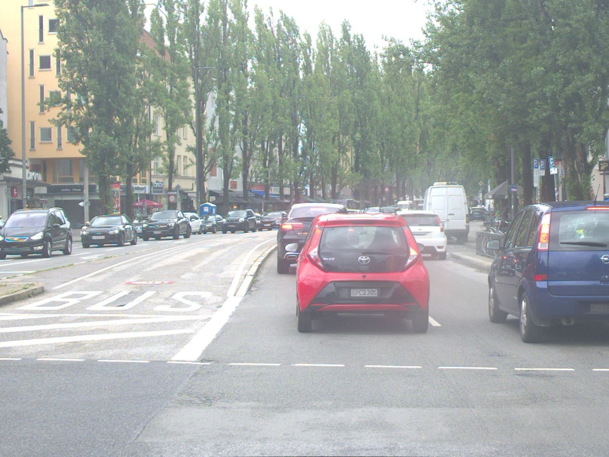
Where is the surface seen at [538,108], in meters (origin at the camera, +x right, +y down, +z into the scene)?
(9.47, -4.81, 52.55)

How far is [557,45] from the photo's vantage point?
48.7 metres

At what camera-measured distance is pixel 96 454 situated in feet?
26.9

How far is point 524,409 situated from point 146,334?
6953mm

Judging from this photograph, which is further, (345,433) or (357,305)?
(357,305)

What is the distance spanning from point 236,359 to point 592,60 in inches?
1417

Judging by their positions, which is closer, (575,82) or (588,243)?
(588,243)

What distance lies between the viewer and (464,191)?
57.2 metres

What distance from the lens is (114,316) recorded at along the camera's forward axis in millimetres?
18360

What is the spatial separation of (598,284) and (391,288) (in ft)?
8.29

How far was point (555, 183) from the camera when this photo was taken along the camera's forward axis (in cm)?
5778

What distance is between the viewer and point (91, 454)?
27.1 ft

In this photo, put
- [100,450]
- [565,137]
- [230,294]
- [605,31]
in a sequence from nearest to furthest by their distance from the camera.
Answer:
[100,450], [230,294], [605,31], [565,137]

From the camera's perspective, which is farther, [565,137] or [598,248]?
[565,137]

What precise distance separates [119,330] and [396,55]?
121 feet

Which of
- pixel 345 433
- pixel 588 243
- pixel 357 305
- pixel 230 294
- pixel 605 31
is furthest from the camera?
pixel 605 31

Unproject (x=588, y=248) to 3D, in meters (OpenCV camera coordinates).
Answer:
(3.03, 0.21, 13.86)

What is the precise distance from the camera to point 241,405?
10.2m

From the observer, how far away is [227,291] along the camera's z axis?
23.6 metres

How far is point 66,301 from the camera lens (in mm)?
21215

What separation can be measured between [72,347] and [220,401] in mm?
4509

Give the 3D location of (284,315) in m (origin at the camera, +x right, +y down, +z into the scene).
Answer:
(-0.29, 1.24, 18.69)

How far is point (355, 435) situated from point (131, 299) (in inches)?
524
